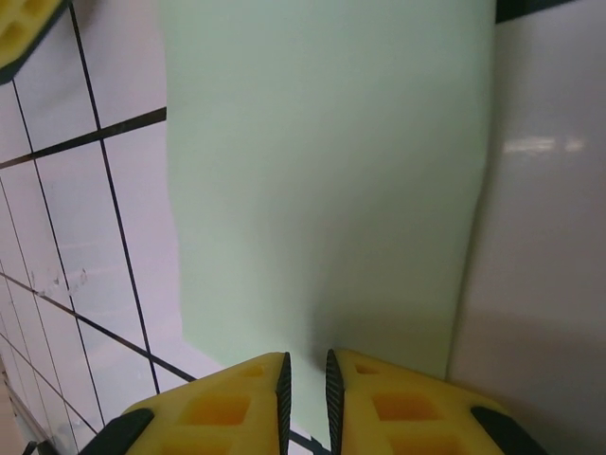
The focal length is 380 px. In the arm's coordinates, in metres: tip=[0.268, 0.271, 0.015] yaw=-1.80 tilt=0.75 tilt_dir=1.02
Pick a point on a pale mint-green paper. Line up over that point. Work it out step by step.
Pale mint-green paper: at (329, 118)
Spot straight below the gripper: (324, 360)
Gap right in the picture ≈ 0.005 m
Gap up in the picture ≈ 0.060 m
Picture right, in the arm's axes = (cos(yaw), sin(yaw)) = (cos(-1.80), sin(-1.80)) = (-0.227, -0.974)
Picture up, in the arm's axes = (-sin(yaw), cos(yaw)) = (0.974, -0.227)
Move = gap right × picture right + gap up × picture up = 0.005 × (-0.227, -0.974) + 0.060 × (0.974, -0.227) = (0.057, -0.018) m
Target = tip + move = (0.268, 0.271) + (0.057, -0.018) = (0.325, 0.253) m
Length of the move = √(0.057² + (-0.018)²) = 0.060 m
Lined up before moving (within 0.02 m)? 0.060 ≥ 0.02, so no
